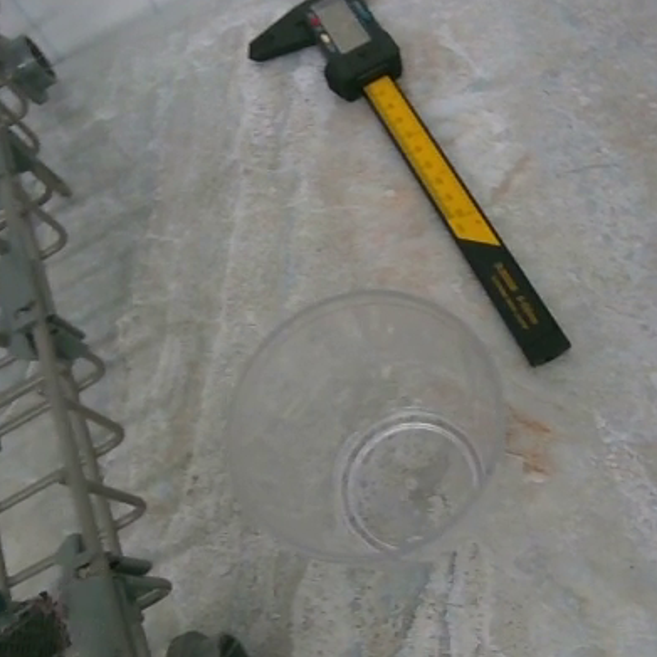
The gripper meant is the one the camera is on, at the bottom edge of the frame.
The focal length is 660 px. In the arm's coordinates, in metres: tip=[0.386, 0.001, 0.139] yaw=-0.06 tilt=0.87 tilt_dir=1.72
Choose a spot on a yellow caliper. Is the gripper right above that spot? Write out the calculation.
Yellow caliper: at (412, 143)
Going straight down, the gripper lands at: (478, 654)
Error right in the image ≈ -0.013 m
Error up in the image ≈ 0.207 m
Image right, in the arm's axes = (cos(yaw), sin(yaw)) = (cos(-0.06), sin(-0.06)) = (0.998, -0.060)
Image up, in the arm's axes = (-sin(yaw), cos(yaw)) = (0.060, 0.998)
Move = error right · image right + error up · image up = -0.013 · (0.998, -0.060) + 0.207 · (0.060, 0.998) = (-0.001, 0.207) m
Goal = tip + move = (0.386, 0.001) + (-0.001, 0.207) = (0.385, 0.208) m
Distance to move = √((-0.001)² + 0.207²) = 0.207 m
Lined up (within 0.02 m)? 0.207 ≥ 0.02, so no
